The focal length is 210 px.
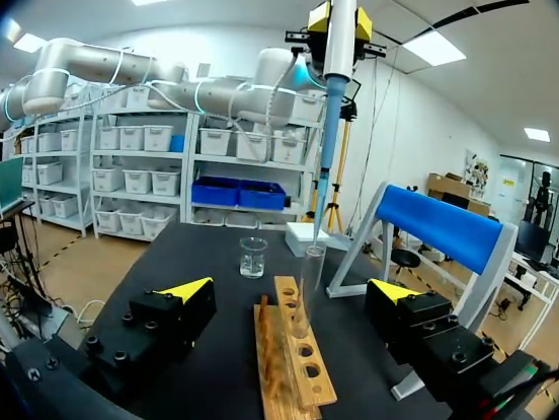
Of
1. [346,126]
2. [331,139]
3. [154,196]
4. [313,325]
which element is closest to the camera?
[331,139]

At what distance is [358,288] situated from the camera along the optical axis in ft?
1.522

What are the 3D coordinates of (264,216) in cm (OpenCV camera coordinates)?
(-16.3, 7.2, 236.7)

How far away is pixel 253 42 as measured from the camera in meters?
1.937

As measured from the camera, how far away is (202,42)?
183.3 centimetres

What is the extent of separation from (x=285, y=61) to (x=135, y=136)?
6.044 ft

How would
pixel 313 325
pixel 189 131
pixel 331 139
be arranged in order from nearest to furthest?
pixel 331 139
pixel 313 325
pixel 189 131

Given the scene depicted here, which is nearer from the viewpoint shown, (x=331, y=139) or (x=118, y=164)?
(x=331, y=139)

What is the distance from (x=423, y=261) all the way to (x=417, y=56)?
2.514 m

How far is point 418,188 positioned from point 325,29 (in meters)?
3.419

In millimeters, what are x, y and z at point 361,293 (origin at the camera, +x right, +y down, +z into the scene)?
(194, 202, 460)

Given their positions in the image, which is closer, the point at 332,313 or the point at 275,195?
the point at 332,313

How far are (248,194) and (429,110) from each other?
3.091 meters

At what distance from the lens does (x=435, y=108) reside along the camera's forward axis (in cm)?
250.7

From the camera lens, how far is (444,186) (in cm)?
248.0

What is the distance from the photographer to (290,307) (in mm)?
291

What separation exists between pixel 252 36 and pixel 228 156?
159.6cm

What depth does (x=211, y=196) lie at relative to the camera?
5.925 feet

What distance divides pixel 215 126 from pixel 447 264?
3.505 m

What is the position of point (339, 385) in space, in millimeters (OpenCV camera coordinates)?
(82, 255, 224)

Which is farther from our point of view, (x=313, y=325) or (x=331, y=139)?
(x=313, y=325)

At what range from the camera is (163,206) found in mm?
2094

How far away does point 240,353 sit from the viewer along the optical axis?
27.6 centimetres
